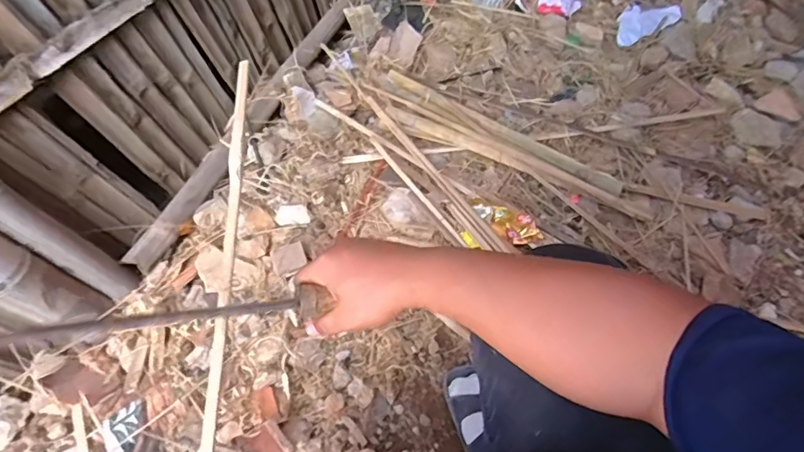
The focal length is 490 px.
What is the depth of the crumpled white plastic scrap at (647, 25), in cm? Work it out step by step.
Edges: (616, 40), (681, 7)
True size: about 18.1 cm
Apparent size = sqrt((681 - 616)^2 + (40 - 7)^2) = 73 px
Distance = focal length * true size / apparent size = 490 * 18.1 / 73 = 121.5 cm
